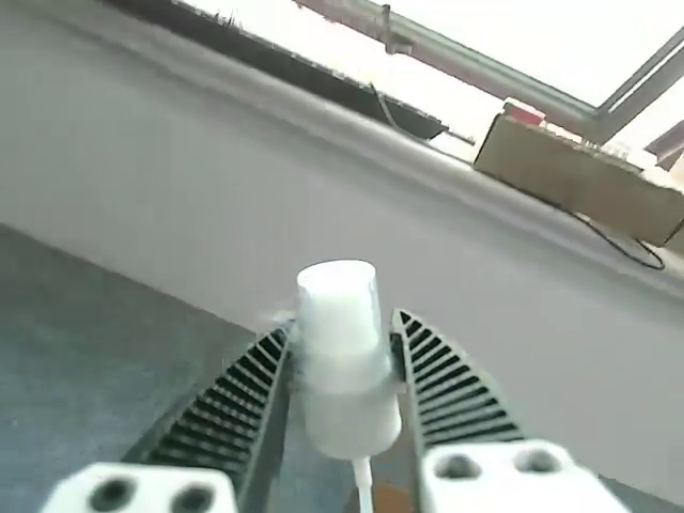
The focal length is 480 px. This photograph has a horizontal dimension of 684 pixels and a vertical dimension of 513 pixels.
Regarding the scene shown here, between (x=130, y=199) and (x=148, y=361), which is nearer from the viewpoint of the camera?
(x=148, y=361)

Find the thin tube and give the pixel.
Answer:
[362, 492]

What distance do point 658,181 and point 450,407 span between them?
413 millimetres

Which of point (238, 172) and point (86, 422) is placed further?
point (238, 172)

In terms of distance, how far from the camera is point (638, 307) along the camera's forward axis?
483 millimetres

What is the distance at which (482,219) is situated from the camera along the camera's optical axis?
0.467 meters

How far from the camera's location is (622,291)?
47.8 centimetres

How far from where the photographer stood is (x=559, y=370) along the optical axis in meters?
0.524

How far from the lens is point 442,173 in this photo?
0.428 m

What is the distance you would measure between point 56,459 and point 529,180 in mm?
424

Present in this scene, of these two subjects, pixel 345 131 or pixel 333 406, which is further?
pixel 345 131

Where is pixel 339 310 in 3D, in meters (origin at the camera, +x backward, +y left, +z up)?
(-0.116, 0.000, -0.013)

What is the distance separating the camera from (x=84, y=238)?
20.95 inches

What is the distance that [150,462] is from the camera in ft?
0.265

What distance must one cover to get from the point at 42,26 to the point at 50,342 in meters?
0.293

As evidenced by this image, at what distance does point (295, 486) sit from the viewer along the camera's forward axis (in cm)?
39.6

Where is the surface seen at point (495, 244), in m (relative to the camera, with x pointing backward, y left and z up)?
(-0.477, -0.153, 0.012)

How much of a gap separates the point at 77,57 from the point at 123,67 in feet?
0.150
